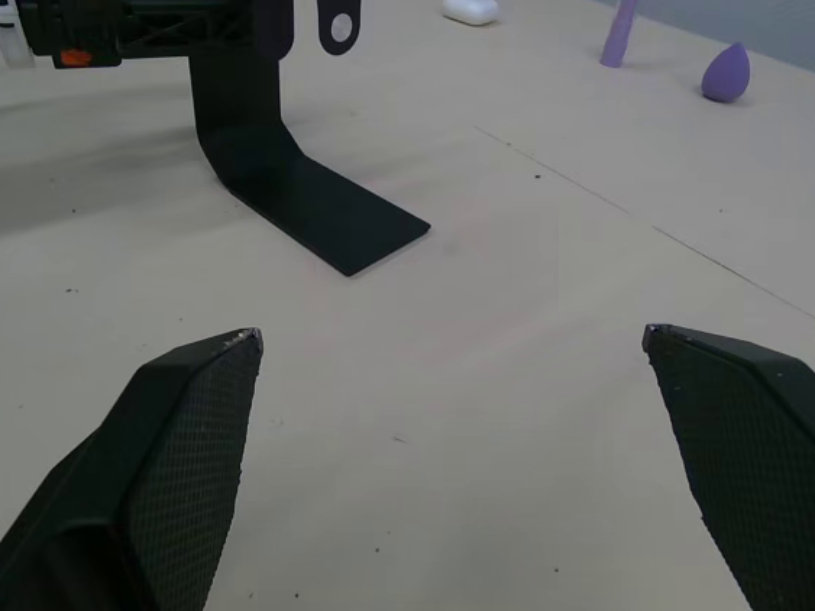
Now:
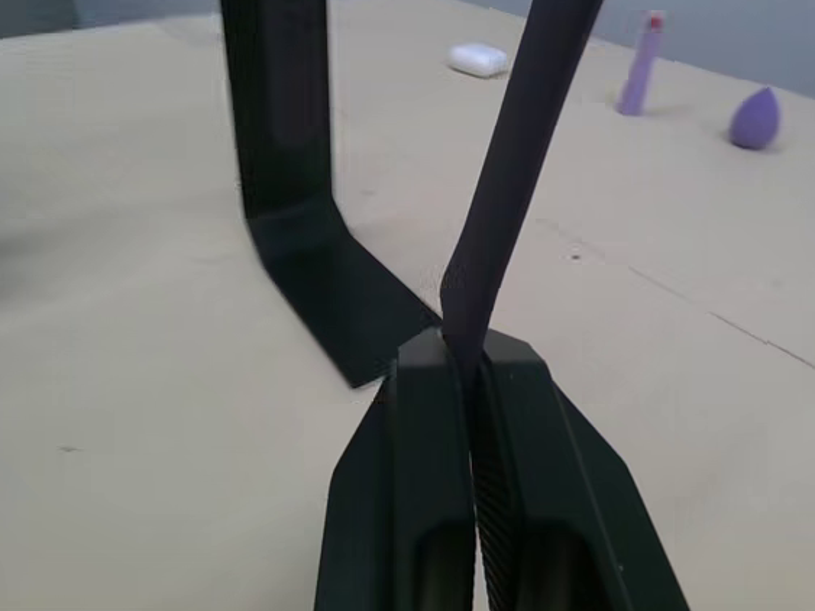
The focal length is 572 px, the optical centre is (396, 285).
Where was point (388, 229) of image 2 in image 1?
[368, 144]
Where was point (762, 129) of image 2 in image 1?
[732, 84]
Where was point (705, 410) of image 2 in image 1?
[634, 299]
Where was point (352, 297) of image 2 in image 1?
[328, 193]
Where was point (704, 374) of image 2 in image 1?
[638, 273]
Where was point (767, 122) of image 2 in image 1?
[738, 78]
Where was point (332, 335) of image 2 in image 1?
[307, 220]
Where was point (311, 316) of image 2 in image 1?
[290, 205]
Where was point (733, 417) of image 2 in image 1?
[657, 306]
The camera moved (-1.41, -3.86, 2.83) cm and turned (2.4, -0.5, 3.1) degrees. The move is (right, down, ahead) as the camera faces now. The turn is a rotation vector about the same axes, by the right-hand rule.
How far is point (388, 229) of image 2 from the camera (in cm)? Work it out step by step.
Match in image 1: (368, 144)
Lens distortion: small
With the camera's turn undone = (368, 144) rotated by (-2.4, 0.5, -3.1) degrees = (366, 171)
Shift in y = 171 - 229 = -58 px
Pixels from centre = 171 - 285 = -114 px
Depth = (focal length * move down - pixels from centre * move ahead) / shift = (572 * (-3.86) - (-114) * 2.83) / (-58) = (-2207.92 - (-322.62)) / (-58) = -1885.3 / (-58) = 32.5 cm
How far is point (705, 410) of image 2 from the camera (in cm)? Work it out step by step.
Match in image 1: (634, 299)
Lens distortion: small
With the camera's turn undone = (634, 299) rotated by (-2.4, 0.5, -3.1) degrees = (641, 310)
Shift in y = 310 - 410 = -100 px
Pixels from centre = 310 - 285 = 25 px
Depth = (focal length * move down - pixels from centre * move ahead) / shift = (572 * (-3.86) - 25 * 2.83) / (-100) = (-2207.92 - 70.75) / (-100) = -2278.67 / (-100) = 22.8 cm
